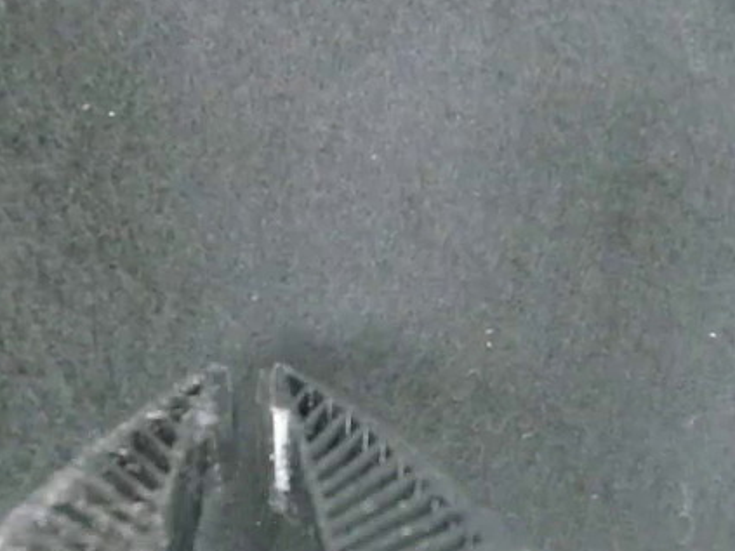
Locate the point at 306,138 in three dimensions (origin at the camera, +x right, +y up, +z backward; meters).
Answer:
(-0.012, 0.027, -0.153)

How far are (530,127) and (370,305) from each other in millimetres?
51

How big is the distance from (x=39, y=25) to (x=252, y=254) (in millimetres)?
56

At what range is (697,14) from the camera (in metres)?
0.185

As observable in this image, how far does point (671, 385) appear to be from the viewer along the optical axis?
173 mm

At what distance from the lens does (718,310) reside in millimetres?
178

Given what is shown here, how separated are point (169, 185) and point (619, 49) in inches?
4.00

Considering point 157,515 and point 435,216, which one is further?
point 435,216

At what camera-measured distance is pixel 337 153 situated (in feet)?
0.508

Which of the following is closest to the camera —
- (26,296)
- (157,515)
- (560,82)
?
(157,515)

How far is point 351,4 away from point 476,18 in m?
0.027

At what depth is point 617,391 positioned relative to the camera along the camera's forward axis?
169 millimetres

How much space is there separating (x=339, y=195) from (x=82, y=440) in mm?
66

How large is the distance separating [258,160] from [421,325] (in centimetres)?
4.5

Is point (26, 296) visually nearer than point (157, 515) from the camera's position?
No

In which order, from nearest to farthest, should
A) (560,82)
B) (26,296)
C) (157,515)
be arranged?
(157,515) < (26,296) < (560,82)

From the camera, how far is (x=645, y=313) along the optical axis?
0.173 meters

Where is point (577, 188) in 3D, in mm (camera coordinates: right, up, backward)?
(44, 18, -171)

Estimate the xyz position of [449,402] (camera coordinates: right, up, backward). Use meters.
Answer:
(0.016, -0.025, -0.157)

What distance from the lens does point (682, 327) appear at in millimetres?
175

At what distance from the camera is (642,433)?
17.0 cm

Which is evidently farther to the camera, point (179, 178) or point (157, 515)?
point (179, 178)

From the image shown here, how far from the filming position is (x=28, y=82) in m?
0.137
